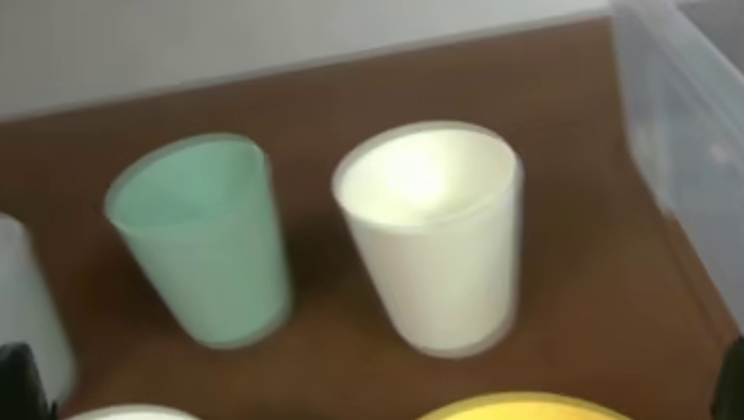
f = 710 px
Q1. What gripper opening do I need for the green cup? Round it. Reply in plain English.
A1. The green cup measures 7 cm across.

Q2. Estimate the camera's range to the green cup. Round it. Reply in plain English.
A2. The green cup appears at a camera distance of 37 cm.

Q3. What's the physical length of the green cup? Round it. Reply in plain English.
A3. At its longest, the green cup measures roughly 11 cm.

